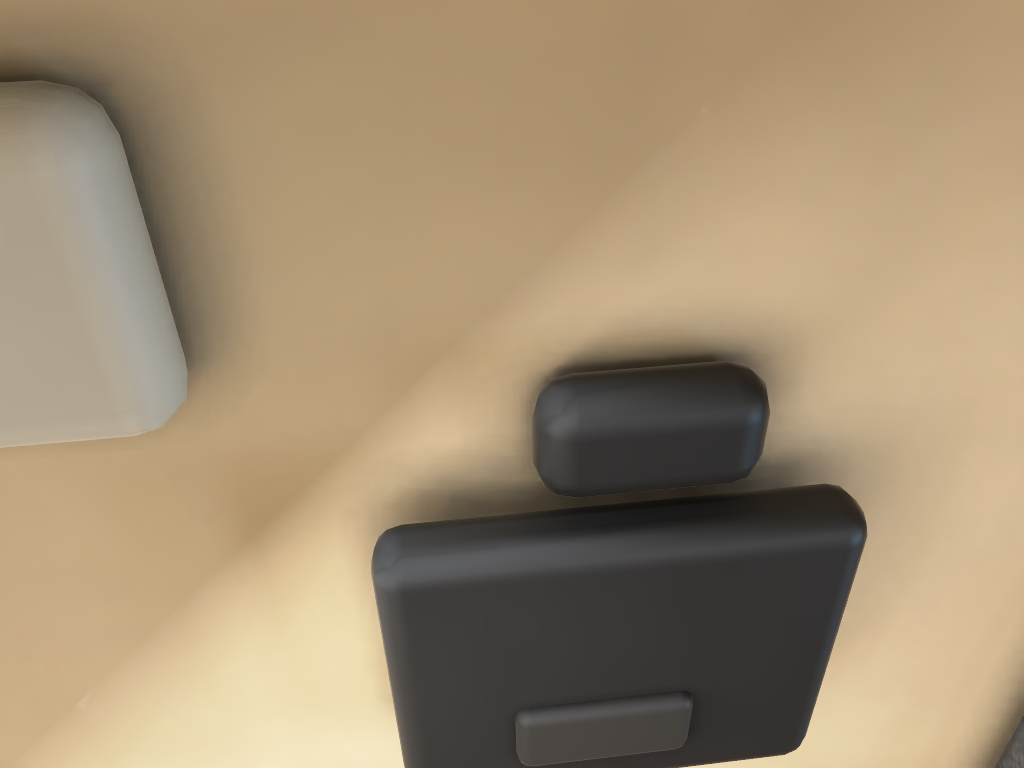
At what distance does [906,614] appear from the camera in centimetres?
68.6

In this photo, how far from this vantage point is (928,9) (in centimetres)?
41.1

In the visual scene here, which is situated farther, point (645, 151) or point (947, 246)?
point (947, 246)

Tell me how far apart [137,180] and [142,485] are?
0.648 ft

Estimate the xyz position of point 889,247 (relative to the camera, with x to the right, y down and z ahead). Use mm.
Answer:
(212, -77, 486)

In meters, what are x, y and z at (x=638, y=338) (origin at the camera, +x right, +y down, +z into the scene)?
(0.074, -0.026, 0.502)

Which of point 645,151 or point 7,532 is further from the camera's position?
point 7,532

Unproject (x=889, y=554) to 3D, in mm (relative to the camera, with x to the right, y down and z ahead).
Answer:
(280, 127, 641)

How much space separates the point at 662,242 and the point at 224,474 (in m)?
0.294

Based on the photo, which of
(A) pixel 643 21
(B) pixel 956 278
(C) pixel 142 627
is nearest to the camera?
(A) pixel 643 21

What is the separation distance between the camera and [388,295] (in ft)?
1.532

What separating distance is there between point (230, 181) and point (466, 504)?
0.825 feet

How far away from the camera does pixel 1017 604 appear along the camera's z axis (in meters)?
0.696

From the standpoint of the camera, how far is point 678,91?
1.378 ft

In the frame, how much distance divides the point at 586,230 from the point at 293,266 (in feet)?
0.509

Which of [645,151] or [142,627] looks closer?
[645,151]

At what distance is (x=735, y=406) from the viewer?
0.481m

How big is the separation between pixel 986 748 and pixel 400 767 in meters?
0.556

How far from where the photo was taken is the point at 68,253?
1.217 ft

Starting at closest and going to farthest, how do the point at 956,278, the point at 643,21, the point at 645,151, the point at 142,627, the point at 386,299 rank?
the point at 643,21 → the point at 645,151 → the point at 386,299 → the point at 956,278 → the point at 142,627

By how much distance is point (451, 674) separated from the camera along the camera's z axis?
21.08 inches

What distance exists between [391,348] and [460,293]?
2.04 inches

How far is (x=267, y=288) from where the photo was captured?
456 mm
